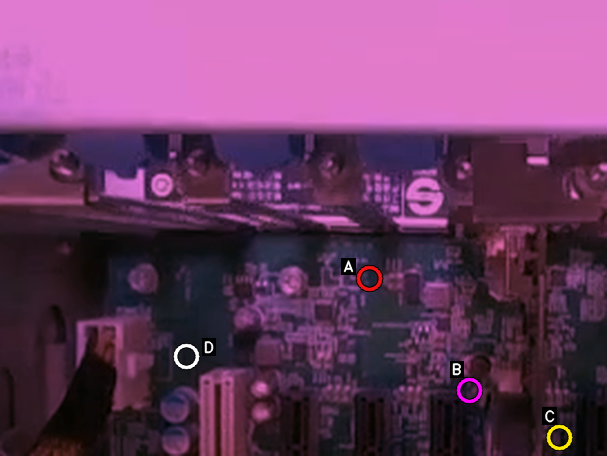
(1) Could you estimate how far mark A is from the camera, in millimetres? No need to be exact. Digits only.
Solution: 246
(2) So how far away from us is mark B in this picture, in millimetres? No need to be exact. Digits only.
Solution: 239
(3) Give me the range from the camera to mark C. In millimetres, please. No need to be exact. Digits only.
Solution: 234
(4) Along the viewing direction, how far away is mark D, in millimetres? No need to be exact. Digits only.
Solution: 253
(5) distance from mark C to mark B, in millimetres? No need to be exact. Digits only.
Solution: 28
